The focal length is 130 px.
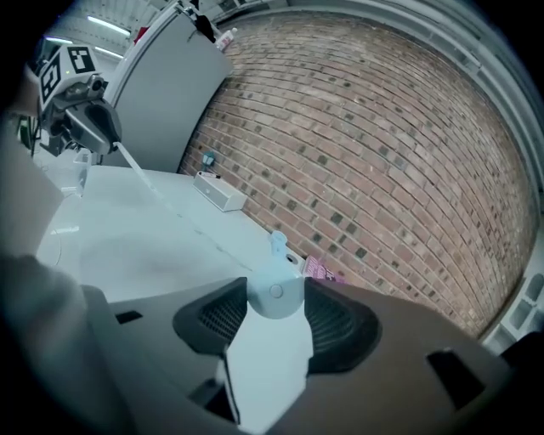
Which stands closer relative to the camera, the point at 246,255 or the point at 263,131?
the point at 246,255

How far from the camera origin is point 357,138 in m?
0.43

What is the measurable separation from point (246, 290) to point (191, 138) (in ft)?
3.58

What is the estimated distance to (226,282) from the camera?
0.08 m

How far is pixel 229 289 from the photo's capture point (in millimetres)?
71

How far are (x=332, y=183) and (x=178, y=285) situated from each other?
579 mm

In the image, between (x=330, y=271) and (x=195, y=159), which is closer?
(x=330, y=271)

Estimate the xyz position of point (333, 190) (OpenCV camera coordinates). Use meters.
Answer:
(0.237, -0.105, 0.494)

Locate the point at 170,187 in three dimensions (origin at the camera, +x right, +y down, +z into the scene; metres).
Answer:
(-0.445, -0.123, 0.448)

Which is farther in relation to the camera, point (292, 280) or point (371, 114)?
point (371, 114)

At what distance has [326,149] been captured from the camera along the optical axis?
0.48m

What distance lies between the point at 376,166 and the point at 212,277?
660 mm

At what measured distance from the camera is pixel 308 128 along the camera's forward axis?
0.49m

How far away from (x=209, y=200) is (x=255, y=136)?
0.39 m

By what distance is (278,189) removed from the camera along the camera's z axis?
1.889 ft

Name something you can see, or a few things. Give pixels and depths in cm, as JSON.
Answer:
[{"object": "tape", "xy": [162, 200], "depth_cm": 35.9}]

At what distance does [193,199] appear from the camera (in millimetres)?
482

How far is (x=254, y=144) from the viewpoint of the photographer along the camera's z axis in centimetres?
59.2
